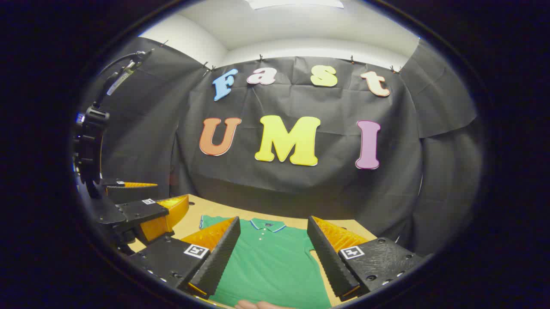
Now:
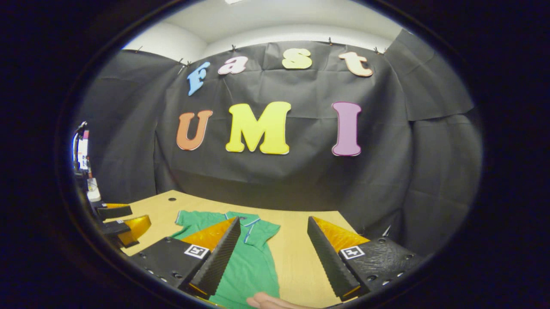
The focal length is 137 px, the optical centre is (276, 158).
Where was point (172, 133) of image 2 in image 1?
[194, 136]
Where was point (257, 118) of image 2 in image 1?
[288, 131]
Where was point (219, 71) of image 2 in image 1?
[248, 80]
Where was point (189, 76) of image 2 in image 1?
[214, 81]
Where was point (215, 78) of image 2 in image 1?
[243, 86]
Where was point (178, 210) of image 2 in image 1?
[200, 214]
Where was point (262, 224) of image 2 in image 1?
[288, 230]
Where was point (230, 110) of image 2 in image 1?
[261, 120]
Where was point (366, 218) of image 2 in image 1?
[380, 225]
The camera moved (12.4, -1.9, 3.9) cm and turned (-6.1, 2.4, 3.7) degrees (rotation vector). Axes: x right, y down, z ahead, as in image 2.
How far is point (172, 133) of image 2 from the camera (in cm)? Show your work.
In image 1: (194, 136)
Lens distortion: too large to triangulate
Estimated depth ~ 77.4 cm
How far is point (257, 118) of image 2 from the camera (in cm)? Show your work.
In image 1: (288, 131)
Lens distortion: too large to triangulate
Estimated depth ~ 70.0 cm
